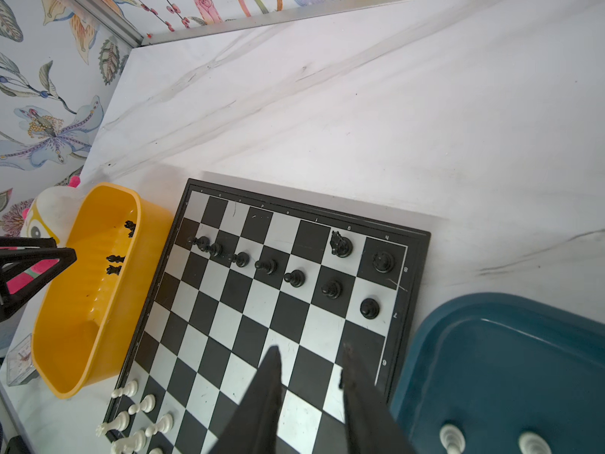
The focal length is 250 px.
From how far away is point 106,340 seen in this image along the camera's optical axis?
12.40 inches

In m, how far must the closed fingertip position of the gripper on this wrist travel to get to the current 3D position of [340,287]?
0.137

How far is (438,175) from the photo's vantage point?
0.232m

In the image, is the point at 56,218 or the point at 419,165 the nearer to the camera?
the point at 419,165

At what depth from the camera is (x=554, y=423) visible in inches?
6.61

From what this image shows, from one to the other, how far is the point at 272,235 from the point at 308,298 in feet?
0.244

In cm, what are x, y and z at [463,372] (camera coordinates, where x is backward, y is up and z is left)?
(-19.3, -10.2, -12.2)

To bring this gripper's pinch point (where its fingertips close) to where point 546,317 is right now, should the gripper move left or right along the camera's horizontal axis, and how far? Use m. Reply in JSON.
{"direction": "right", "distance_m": 0.132}

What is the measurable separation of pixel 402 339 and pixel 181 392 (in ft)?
0.801

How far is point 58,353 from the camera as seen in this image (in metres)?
0.371

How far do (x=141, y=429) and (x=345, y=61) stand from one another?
473mm

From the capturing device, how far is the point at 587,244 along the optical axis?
0.178m

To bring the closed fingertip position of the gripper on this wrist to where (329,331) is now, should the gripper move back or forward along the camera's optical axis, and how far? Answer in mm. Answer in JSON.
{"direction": "forward", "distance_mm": 133}

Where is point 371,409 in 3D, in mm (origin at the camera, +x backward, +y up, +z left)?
(-65, -43, -17)

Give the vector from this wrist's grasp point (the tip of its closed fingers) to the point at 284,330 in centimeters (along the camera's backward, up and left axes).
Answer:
(-15.2, -4.7, 1.8)

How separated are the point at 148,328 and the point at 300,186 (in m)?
0.258

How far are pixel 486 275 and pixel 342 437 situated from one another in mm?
166

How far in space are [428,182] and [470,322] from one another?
116 millimetres

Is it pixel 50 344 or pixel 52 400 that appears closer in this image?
pixel 50 344

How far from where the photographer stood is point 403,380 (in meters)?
0.157

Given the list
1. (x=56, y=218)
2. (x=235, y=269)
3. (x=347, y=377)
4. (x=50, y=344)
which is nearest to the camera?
(x=347, y=377)

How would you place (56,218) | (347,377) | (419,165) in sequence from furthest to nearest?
(56,218) > (419,165) > (347,377)

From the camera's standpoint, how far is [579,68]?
0.650 feet

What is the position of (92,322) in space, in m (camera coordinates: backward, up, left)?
(-0.421, -0.141, 0.335)

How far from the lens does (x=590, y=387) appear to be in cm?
16.3

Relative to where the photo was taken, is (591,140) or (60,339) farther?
(60,339)

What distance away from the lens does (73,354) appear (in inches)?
14.91
